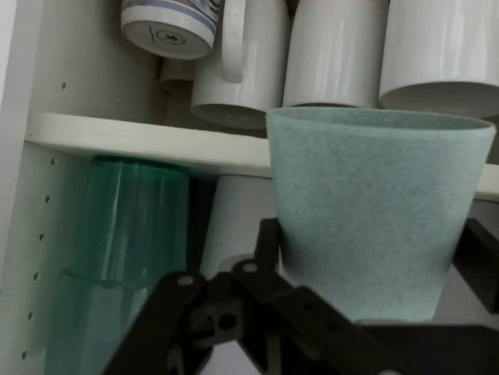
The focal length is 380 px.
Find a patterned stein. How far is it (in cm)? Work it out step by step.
Pixel: (169, 32)
Edge pixels: (121, 30), (216, 30)
Apparent span = 216 - 121 = 95 px
True span ~ 7.1 cm
Depth = focal length * true span / apparent span = 380 * 7.1 / 95 = 28.4 cm
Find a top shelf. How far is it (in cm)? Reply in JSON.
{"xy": [143, 145], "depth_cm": 22.0}
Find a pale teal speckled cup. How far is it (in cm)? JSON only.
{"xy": [378, 176], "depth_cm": 11.9}
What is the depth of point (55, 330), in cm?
24.2
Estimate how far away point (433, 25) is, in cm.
26.0
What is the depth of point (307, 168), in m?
0.128
